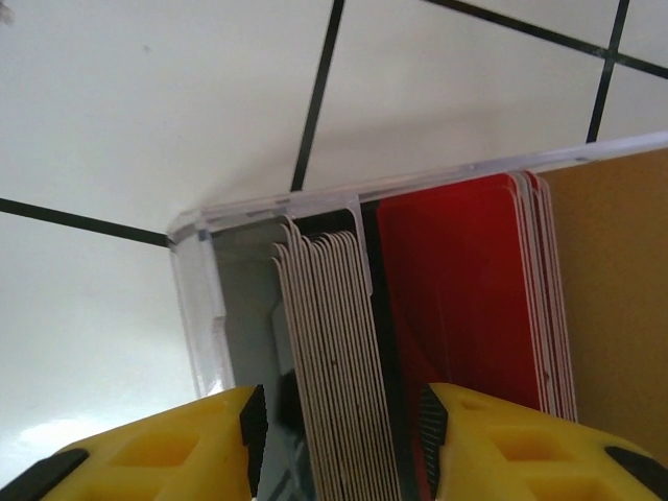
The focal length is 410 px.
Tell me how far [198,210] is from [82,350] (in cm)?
5.7

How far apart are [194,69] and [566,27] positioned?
130 mm

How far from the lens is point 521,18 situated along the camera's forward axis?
14.3 centimetres

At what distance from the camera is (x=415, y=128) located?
0.140 metres

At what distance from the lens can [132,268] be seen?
13.0 centimetres

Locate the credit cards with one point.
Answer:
(334, 346)

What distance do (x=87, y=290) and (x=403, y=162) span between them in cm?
11.0

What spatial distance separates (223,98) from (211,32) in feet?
0.068

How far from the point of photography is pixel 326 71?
13.5 centimetres

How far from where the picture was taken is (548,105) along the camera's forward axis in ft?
0.478

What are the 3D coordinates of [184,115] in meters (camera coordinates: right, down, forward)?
(-0.047, -0.044, 0.130)

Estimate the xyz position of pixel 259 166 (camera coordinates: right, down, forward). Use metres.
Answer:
(-0.024, -0.029, 0.134)

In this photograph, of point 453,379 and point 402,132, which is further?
point 402,132

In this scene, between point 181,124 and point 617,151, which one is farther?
point 617,151

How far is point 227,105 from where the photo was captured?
131 millimetres

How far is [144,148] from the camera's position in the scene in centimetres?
12.9

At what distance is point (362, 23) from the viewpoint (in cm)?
13.6

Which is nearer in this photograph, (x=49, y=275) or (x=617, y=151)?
(x=49, y=275)
